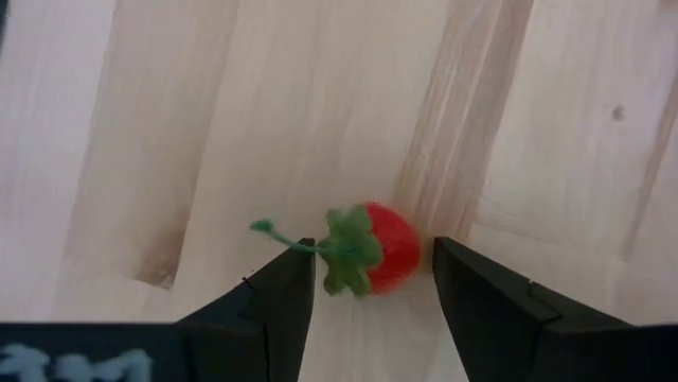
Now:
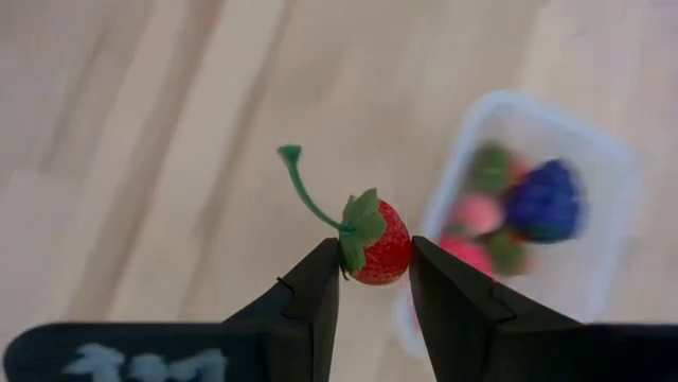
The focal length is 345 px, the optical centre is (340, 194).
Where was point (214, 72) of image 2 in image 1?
out of view
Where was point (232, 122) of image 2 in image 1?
out of view
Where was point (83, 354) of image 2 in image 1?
on the gripper
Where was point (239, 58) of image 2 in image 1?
out of view
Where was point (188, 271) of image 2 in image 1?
[650, 112]
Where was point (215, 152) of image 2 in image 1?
out of view
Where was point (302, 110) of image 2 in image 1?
out of view
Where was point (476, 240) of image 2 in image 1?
out of view
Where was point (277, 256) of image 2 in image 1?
out of view
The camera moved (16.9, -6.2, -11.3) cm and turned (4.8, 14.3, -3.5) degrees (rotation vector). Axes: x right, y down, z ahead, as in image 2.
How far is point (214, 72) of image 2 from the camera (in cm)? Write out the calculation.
Same point in image 1: out of view, so can't triangulate
Depth: about 24.4 cm
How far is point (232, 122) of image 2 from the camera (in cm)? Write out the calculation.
Same point in image 1: out of view, so can't triangulate
Depth: about 24.4 cm
